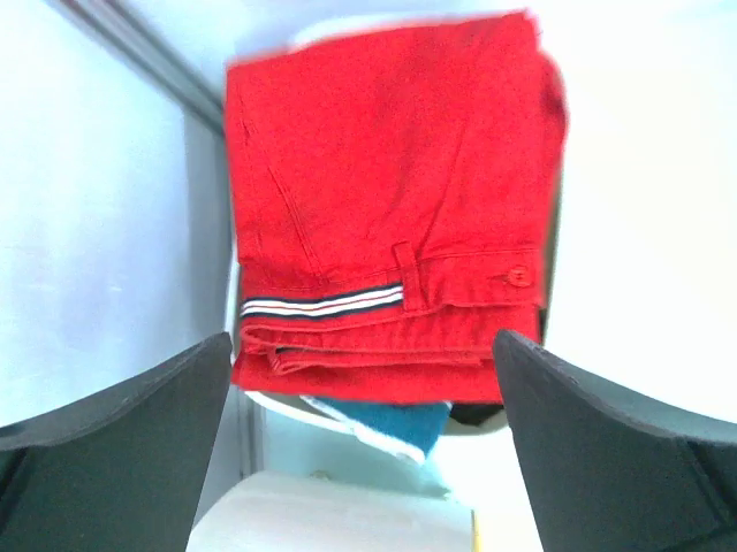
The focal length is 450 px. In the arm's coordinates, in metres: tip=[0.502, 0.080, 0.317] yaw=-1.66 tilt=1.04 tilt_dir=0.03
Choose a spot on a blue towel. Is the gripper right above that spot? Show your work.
Blue towel: at (405, 431)
Spot straight below the gripper: (423, 339)
Gap right in the image ≈ -0.017 m
Gap up in the image ≈ -0.067 m
Image right, in the arm's axes = (cos(yaw), sin(yaw)) = (cos(-1.66), sin(-1.66)) = (-0.089, -0.996)
Image up, in the arm's axes = (-sin(yaw), cos(yaw)) = (0.996, -0.089)
Move = gap right * image right + gap up * image up = -0.017 * (-0.089, -0.996) + (-0.067) * (0.996, -0.089) = (-0.065, 0.023) m
Goal = tip + move = (0.502, 0.080) + (-0.065, 0.023) = (0.437, 0.103) m
Length of the move = sqrt((-0.065)^2 + 0.023^2) = 0.069 m
Lined up (within 0.02 m)? 0.069 >= 0.02, so no
